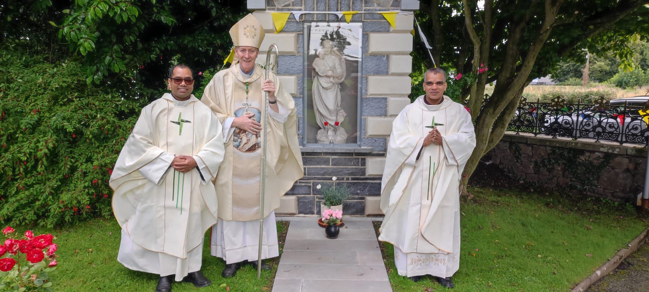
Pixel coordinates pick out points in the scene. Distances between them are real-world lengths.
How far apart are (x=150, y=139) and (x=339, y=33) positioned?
2908 mm

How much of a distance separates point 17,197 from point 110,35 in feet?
6.93

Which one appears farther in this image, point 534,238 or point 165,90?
point 165,90

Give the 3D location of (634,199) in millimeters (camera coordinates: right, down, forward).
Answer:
(4652, 800, 6664)

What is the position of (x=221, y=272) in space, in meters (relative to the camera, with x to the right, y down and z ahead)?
(-0.94, 1.15, 4.03)

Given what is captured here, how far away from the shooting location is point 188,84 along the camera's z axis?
3.46 m

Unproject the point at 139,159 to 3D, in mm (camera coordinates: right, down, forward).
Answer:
(-1404, 106, 3375)

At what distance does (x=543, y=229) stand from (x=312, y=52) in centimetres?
371

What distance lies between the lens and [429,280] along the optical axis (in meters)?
3.92

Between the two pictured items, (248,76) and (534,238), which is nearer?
(248,76)

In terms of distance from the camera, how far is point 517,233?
5.48 meters

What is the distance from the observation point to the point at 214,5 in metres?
6.42

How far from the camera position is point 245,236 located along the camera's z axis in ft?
13.1

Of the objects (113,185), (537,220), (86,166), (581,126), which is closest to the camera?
(113,185)

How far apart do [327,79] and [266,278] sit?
2.68 m

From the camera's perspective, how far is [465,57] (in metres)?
7.00

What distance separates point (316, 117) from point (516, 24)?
3072 mm

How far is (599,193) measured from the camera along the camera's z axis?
705 cm

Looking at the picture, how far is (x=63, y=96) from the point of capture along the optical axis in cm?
527

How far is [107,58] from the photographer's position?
16.9 ft

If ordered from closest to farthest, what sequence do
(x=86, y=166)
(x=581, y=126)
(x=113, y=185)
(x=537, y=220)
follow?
(x=113, y=185) < (x=86, y=166) < (x=537, y=220) < (x=581, y=126)

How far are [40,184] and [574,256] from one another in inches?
237
